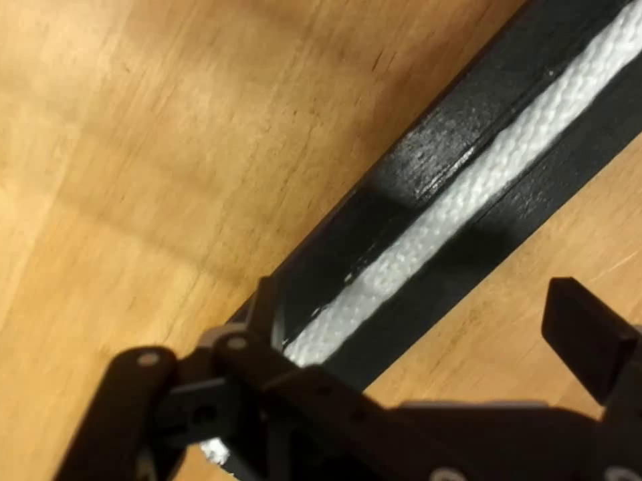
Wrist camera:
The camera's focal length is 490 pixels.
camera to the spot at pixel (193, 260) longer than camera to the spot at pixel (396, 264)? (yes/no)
yes
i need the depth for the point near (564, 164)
7.7 inches, roughly.
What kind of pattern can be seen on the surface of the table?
The tabletop has a light brown wood grain with fine streaks.
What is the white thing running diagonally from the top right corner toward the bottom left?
A white braided rope
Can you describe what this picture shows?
A close-up of a white braided rope lying along a black strip on a wooden surface, with black gripper parts at the bottom and right edges.
